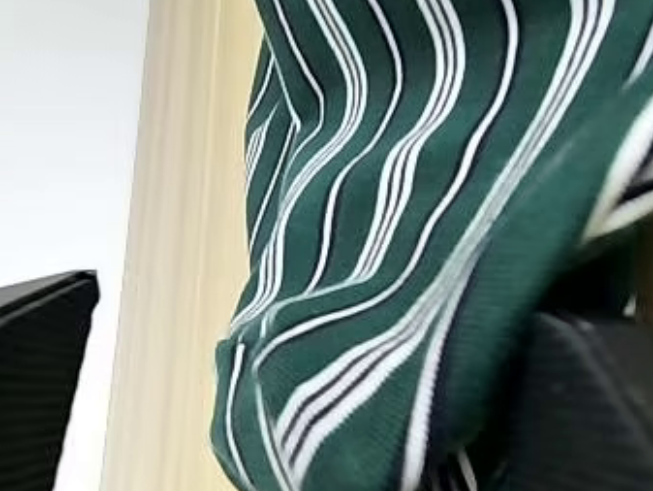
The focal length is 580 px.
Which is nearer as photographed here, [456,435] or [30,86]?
[456,435]

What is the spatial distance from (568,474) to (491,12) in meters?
0.089

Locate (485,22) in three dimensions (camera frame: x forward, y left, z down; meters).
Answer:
(0.122, -0.032, -0.046)

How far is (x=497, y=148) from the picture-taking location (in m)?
0.117

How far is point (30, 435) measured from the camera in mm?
75

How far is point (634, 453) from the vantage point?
60 millimetres

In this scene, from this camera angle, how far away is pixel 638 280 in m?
0.107

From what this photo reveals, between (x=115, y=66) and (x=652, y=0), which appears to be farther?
(x=115, y=66)

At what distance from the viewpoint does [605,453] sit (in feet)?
0.215

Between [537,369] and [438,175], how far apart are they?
57 mm

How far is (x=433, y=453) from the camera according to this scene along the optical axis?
0.292 feet

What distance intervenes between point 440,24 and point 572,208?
6.6 cm

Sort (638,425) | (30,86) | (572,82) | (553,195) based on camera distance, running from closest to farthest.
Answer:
1. (638,425)
2. (553,195)
3. (572,82)
4. (30,86)

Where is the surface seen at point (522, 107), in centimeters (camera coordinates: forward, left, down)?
(11.4, -3.7, -2.6)

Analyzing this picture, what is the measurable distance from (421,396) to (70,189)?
2.202 ft

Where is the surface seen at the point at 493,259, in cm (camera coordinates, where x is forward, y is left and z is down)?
(8.0, -2.2, 0.2)

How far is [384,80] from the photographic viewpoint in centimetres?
15.0

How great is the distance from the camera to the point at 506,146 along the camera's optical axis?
11.6cm

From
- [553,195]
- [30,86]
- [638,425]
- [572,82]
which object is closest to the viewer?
[638,425]

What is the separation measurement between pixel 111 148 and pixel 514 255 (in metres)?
0.689

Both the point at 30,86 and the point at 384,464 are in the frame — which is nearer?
the point at 384,464

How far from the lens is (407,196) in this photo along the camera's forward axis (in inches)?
5.09

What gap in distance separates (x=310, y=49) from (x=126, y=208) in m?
0.564
